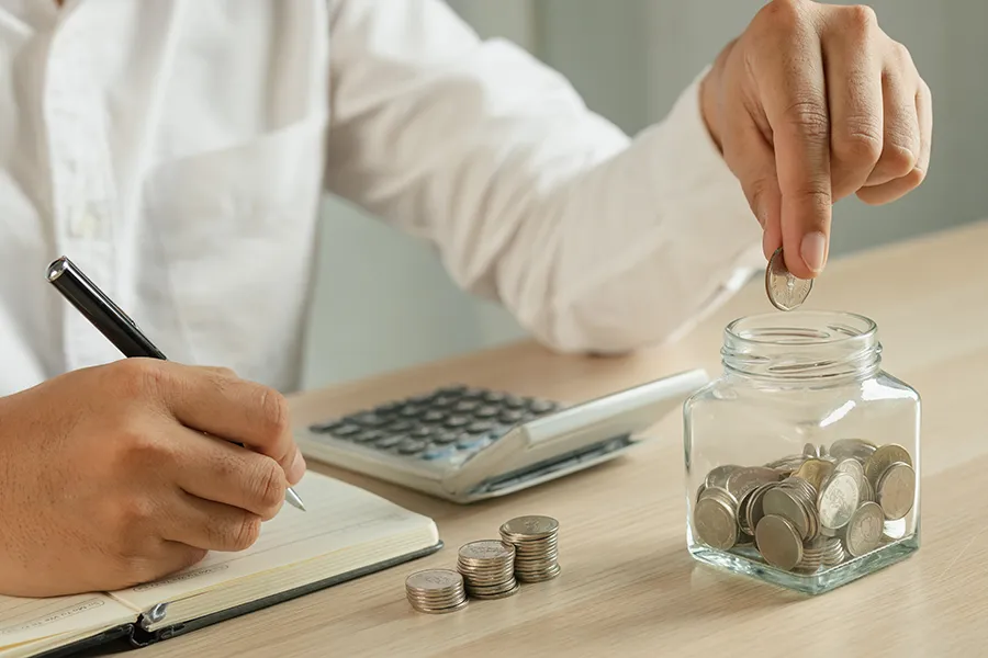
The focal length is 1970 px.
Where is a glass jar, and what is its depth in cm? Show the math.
Pixel: (803, 454)
Edge pixels: (803, 312), (803, 590)
Span in the image = 590 − 312 = 278 px
True span ≈ 10.1 cm
Depth = focal length × true span / span in the image = 1970 × 10.1 / 278 = 71.6 cm
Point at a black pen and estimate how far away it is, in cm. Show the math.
Pixel: (112, 321)
Edge pixels: (53, 262), (303, 508)
Span in the image = √((303 − 53)² + (508 − 262)²) = 351 px
True span ≈ 13.2 cm
Depth = focal length × true span / span in the image = 1970 × 13.2 / 351 = 74.1 cm
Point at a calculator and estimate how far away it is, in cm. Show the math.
Pixel: (490, 435)
Edge pixels: (305, 455), (707, 379)
Span in the image = √((707 − 305)² + (455 − 379)²) = 409 px
True span ≈ 17.3 cm
Depth = focal length × true span / span in the image = 1970 × 17.3 / 409 = 83.3 cm
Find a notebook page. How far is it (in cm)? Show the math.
Pixel: (292, 540)
Edge pixels: (121, 599), (428, 518)
Span in the image = √((428 − 121)² + (599 − 518)²) = 318 px
True span ≈ 12.2 cm
Depth = focal length × true span / span in the image = 1970 × 12.2 / 318 = 75.6 cm
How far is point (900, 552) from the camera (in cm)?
71.8
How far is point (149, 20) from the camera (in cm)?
106.4
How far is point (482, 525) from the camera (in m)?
0.783
